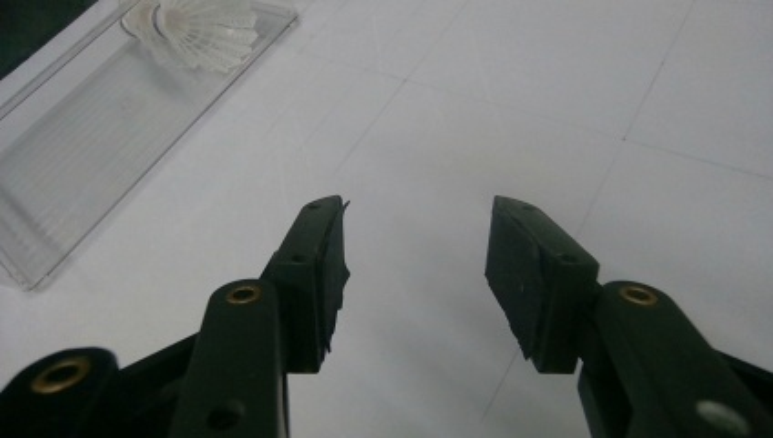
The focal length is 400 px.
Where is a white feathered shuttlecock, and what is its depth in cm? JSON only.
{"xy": [197, 33], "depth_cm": 28.5}
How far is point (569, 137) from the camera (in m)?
0.19
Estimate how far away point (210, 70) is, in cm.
28.9
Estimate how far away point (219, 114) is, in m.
0.27
